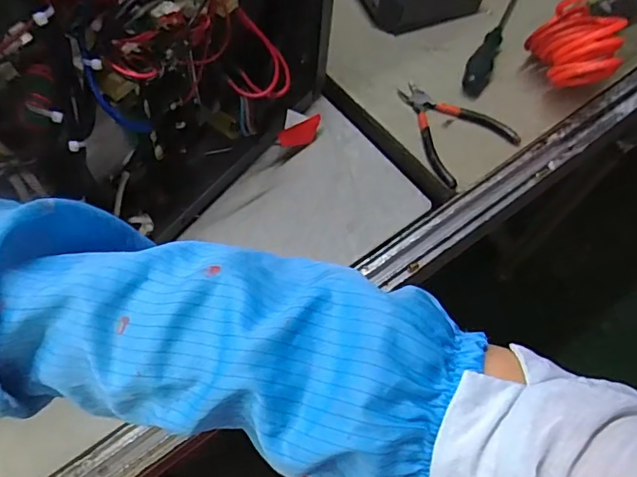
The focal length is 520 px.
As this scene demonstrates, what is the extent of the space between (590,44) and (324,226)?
36.6 cm

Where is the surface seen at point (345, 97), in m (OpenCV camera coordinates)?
(0.033, -0.175, 0.670)

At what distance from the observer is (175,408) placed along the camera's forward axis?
219 mm

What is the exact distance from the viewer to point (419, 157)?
631 mm

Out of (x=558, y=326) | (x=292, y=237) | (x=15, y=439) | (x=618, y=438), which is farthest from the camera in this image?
(x=558, y=326)

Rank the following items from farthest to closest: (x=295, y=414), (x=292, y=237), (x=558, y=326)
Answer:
(x=558, y=326), (x=292, y=237), (x=295, y=414)

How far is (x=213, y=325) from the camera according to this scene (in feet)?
0.720

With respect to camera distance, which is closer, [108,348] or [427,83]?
[108,348]

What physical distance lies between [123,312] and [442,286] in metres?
1.638

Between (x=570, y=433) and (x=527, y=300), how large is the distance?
1.620 metres

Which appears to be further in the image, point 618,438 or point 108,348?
point 108,348

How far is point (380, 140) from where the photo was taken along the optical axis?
648mm

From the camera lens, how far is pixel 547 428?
0.580 feet

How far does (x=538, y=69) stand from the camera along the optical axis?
2.380 feet

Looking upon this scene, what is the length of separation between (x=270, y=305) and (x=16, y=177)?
30.4 cm

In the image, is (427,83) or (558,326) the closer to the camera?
(427,83)

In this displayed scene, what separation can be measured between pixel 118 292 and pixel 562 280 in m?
1.597

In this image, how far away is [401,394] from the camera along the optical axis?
0.193 m

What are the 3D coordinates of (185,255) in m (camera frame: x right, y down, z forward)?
(-0.062, 0.008, 0.242)

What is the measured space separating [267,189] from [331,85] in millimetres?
170

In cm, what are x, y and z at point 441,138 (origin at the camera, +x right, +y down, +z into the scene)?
(14.8, -11.9, 64.9)

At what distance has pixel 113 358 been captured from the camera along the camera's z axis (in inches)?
8.50

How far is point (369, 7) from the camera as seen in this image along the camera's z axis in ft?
2.399
